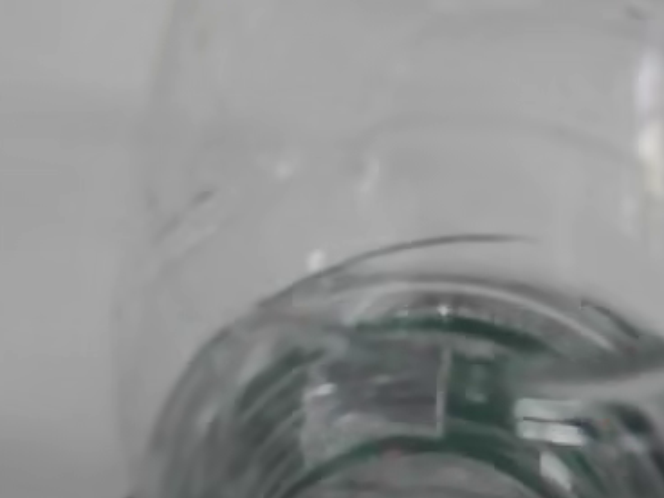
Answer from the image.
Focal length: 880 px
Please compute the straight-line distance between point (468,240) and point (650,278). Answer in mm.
The distance from point (468,240) to point (650,278) is 56 mm.
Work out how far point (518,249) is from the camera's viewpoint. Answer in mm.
The distance from the camera to point (518,249) is 271 mm.
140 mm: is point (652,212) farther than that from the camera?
Yes
